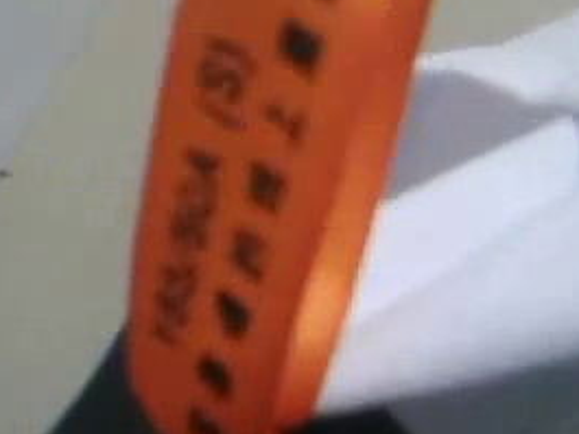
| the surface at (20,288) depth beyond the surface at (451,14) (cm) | 15 |
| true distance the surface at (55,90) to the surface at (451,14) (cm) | 26 |
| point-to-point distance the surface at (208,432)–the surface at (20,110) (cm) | 58 |
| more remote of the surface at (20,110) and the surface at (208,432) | surface at (20,110) |
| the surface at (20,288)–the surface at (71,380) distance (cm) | 7 |
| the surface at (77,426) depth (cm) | 9 |
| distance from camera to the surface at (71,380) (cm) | 61 |
